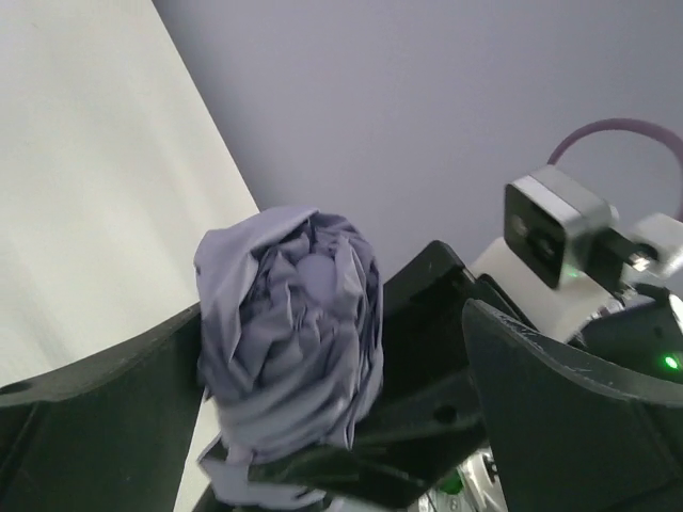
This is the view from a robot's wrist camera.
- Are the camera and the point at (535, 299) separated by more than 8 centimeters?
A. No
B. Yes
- B.
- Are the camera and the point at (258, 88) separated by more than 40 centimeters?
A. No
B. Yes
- B.
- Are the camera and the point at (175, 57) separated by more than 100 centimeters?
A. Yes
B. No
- B.
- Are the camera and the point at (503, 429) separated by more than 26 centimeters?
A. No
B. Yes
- A.
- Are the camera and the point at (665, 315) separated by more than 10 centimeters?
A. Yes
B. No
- A.
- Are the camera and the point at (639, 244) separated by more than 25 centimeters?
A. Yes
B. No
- B.
